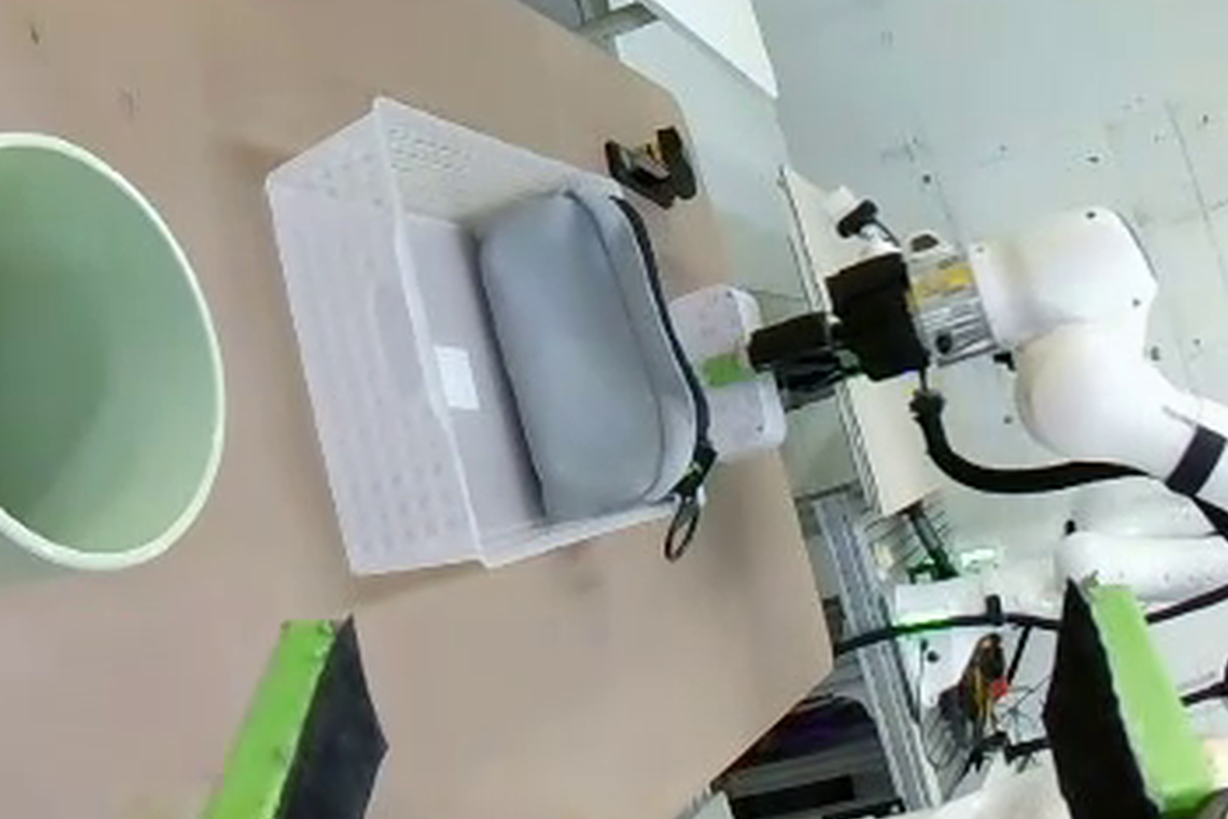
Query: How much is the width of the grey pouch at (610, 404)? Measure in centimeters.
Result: Looks like 10cm.
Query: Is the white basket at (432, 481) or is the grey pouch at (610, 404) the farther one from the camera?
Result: The grey pouch, it's more distant.
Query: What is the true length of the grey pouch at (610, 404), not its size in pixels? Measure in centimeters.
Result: Estimated 18cm.
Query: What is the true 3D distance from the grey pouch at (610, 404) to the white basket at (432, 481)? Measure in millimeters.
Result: Best guess: 170mm.
